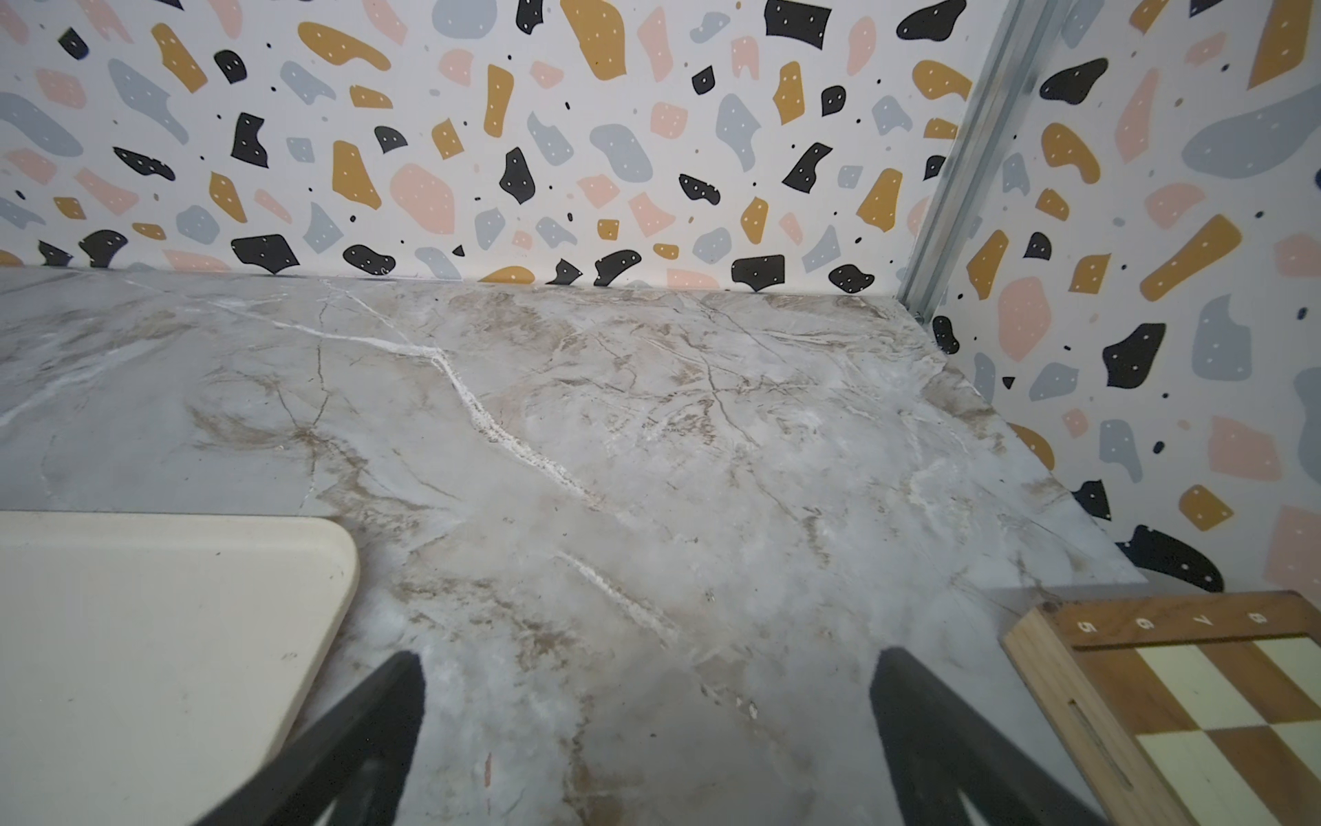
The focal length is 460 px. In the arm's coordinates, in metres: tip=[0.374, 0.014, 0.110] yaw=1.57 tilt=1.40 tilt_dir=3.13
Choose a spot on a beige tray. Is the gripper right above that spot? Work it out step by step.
Beige tray: at (172, 621)
Going straight down, the gripper lands at: (635, 824)
Gap right in the image ≈ -0.192 m
Gap up in the image ≈ 0.056 m
Image right, in the arm's axes = (cos(yaw), sin(yaw)) = (cos(1.57), sin(1.57)) = (0.001, 1.000)
Image up, in the arm's axes = (-sin(yaw), cos(yaw)) = (-1.000, 0.001)
Move = gap right · image right + gap up · image up = -0.192 · (0.001, 1.000) + 0.056 · (-1.000, 0.001) = (-0.056, -0.192) m
Target = tip + move = (0.374, 0.014) + (-0.056, -0.192) = (0.318, -0.178) m
Length of the move = √((-0.056)² + (-0.192)²) = 0.200 m
Lined up (within 0.02 m)? 0.200 ≥ 0.02, so no
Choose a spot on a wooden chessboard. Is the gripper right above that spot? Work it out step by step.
Wooden chessboard: at (1176, 686)
Going straight down, the gripper lands at: (635, 824)
Gap right in the image ≈ 0.188 m
Gap up in the image ≈ 0.032 m
Image right, in the arm's axes = (cos(yaw), sin(yaw)) = (cos(1.57), sin(1.57)) = (0.001, 1.000)
Image up, in the arm's axes = (-sin(yaw), cos(yaw)) = (-1.000, 0.001)
Move = gap right · image right + gap up · image up = 0.188 · (0.001, 1.000) + 0.032 · (-1.000, 0.001) = (-0.032, 0.188) m
Target = tip + move = (0.374, 0.014) + (-0.032, 0.188) = (0.342, 0.202) m
Length of the move = √((-0.032)² + 0.188²) = 0.191 m
Lined up (within 0.02 m)? 0.191 ≥ 0.02, so no
